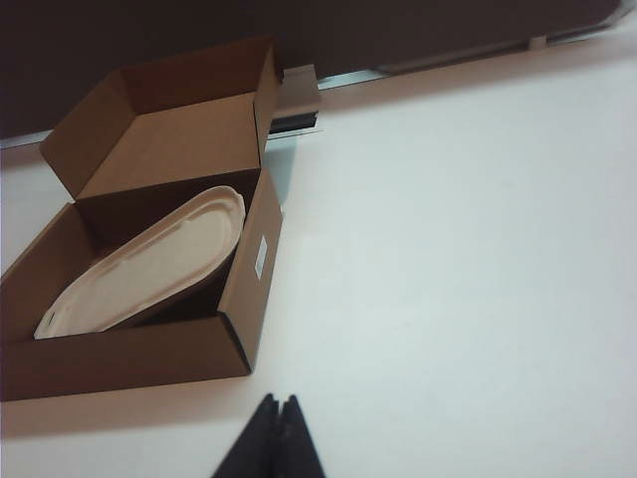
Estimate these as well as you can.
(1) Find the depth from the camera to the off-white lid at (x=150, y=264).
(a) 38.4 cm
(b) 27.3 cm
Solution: a
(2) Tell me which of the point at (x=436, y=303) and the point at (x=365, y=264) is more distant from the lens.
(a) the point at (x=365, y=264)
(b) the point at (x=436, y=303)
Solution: a
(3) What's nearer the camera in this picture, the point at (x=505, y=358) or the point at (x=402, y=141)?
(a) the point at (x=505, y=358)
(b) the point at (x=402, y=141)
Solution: a
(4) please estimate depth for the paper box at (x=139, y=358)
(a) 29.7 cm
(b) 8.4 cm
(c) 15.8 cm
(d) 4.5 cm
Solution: a
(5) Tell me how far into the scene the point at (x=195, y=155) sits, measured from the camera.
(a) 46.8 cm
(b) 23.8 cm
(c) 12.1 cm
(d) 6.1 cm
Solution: a
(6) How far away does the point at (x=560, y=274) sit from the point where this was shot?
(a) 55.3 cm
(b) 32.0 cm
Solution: b
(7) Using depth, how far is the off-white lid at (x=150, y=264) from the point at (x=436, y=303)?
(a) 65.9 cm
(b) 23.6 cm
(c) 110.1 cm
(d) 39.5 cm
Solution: b
